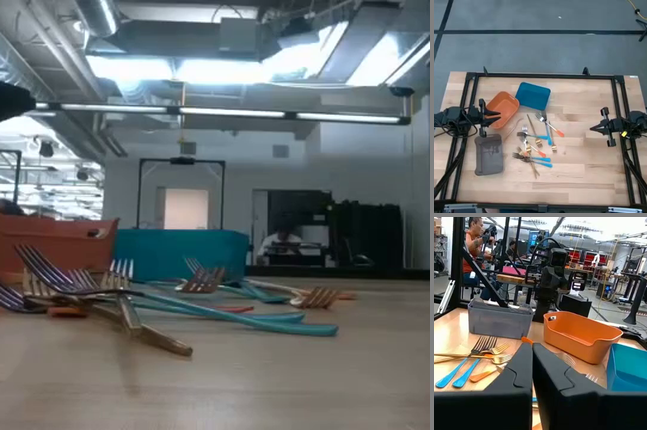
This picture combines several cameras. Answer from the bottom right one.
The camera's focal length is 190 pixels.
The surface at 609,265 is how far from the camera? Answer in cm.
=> 435.8 centimetres
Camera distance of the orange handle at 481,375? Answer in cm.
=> 37.4 centimetres
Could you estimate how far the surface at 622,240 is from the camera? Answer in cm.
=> 427.6 centimetres
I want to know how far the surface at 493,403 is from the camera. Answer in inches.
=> 1.4 inches
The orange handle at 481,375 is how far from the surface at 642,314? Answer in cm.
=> 470.2 centimetres
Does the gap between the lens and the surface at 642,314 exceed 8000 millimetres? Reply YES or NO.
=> NO
